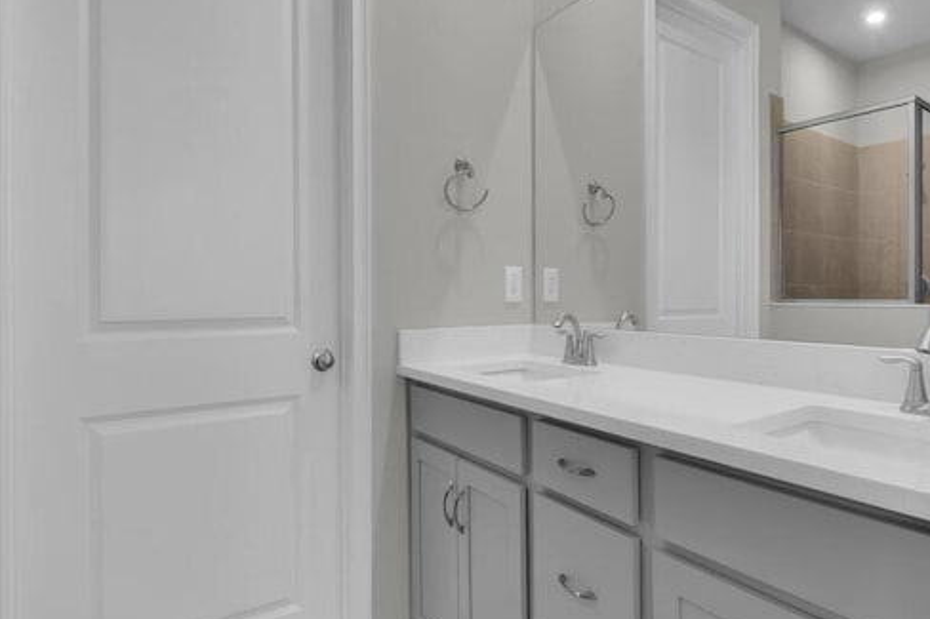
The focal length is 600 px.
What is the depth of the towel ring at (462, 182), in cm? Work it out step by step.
Opposite edges: (465, 159), (465, 213)
Actual size ≈ 16.9 cm
Size in the image = 213 − 159 = 54 px
Depth = focal length × actual size ÷ size in the image = 600 × 16.9 ÷ 54 = 187.8 cm
